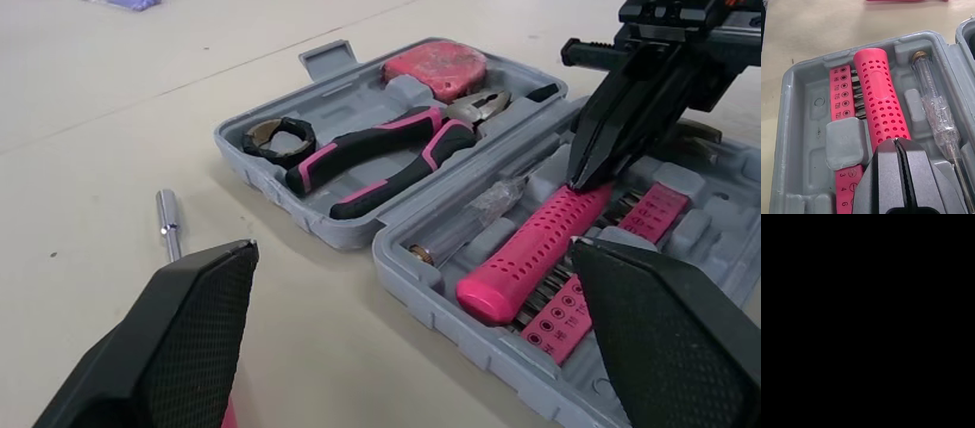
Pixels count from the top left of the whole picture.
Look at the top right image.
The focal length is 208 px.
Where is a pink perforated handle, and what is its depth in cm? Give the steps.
Position in the image: (879, 95)
Opposite edges: (864, 101), (895, 93)
Apparent size = √((895 - 864)² + (101 - 93)²) = 32 px
Physical size ≈ 2.0 cm
Depth = focal length · physical size / apparent size = 208 · 2.0 / 32 = 13.0 cm
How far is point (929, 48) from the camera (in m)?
0.149
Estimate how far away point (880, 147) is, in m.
0.081
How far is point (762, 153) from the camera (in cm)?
15.3
